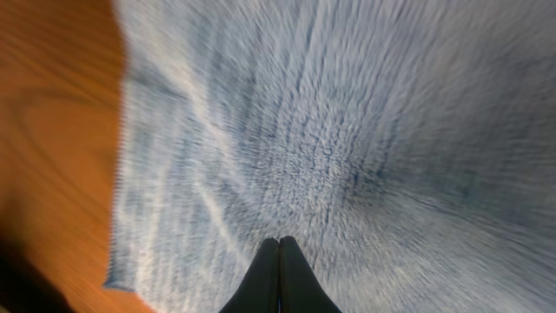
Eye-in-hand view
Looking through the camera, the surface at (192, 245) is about 18 cm away.
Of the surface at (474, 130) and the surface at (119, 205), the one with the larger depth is the surface at (119, 205).
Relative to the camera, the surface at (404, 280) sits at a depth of 13 cm.
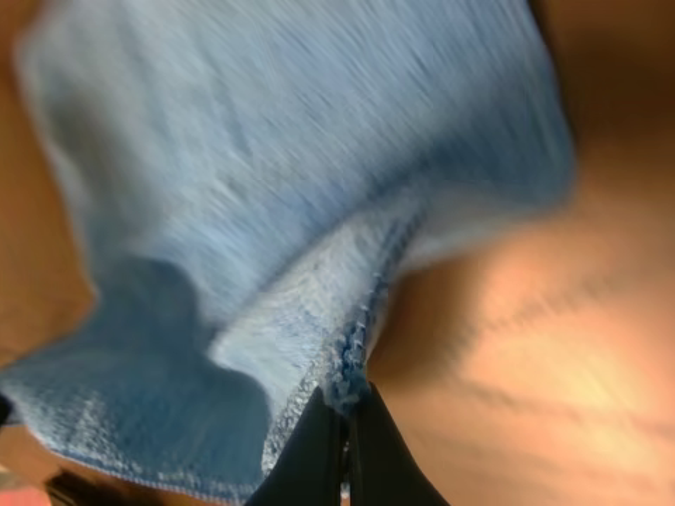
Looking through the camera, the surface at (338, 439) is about 7 cm away.
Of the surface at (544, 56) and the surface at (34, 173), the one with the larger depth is the surface at (34, 173).
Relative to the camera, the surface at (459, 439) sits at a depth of 18 cm.
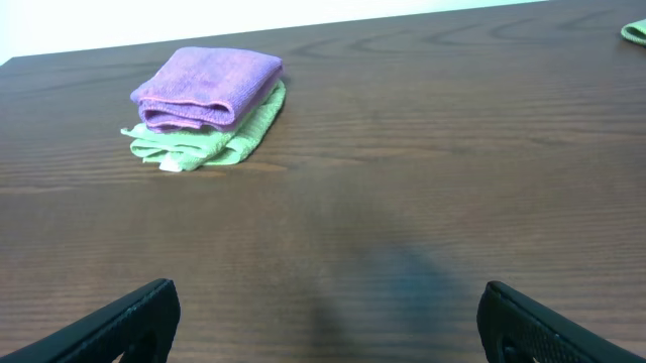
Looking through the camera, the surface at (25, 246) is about 28 cm away.
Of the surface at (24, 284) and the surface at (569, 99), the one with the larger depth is the surface at (569, 99).
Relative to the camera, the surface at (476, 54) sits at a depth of 44 cm.
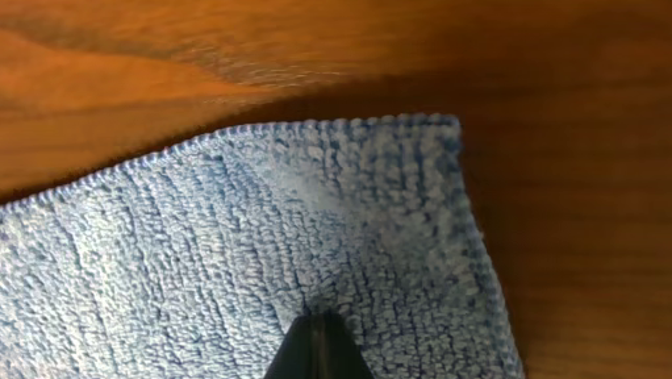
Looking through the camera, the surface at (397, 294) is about 9 cm away.
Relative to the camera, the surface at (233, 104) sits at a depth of 9 cm.
